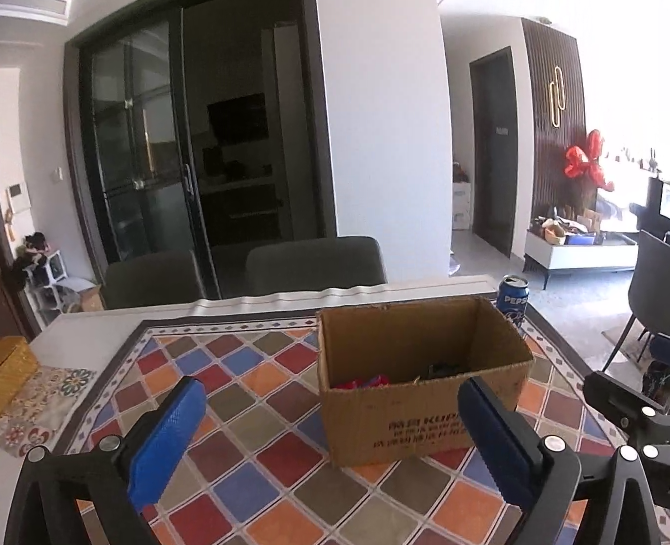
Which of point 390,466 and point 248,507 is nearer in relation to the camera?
point 248,507

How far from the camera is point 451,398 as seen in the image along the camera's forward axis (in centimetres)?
27.3

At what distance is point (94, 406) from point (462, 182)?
374.8cm

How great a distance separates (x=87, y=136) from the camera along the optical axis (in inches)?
49.88

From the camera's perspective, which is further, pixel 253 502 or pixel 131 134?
pixel 131 134

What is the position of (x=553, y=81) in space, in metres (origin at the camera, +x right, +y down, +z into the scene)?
(1.786, -1.606, 1.678)

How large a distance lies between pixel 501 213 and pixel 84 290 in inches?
143.62

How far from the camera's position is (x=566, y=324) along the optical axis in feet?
5.317

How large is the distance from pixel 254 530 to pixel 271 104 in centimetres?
172.5

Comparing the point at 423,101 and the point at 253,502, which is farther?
the point at 423,101

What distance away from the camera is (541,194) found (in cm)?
213.6

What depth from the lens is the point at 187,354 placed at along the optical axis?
22.14 inches

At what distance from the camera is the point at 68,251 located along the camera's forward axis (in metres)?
1.438

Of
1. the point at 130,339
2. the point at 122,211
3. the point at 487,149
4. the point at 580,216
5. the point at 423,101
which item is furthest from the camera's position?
the point at 487,149

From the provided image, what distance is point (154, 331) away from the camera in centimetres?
65.0

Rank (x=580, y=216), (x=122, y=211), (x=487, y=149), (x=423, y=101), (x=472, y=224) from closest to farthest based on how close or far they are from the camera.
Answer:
(x=423, y=101) < (x=122, y=211) < (x=580, y=216) < (x=487, y=149) < (x=472, y=224)

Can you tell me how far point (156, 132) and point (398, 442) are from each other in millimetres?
1768

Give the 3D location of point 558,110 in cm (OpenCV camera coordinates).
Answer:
(182.7, -136.3, 176.1)

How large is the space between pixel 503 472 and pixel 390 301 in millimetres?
644

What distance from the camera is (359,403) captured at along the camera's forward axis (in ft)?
0.879

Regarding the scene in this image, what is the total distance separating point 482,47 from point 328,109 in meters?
2.536

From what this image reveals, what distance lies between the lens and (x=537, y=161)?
2028 millimetres

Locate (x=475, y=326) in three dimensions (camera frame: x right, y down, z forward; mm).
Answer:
(204, 75, 408)
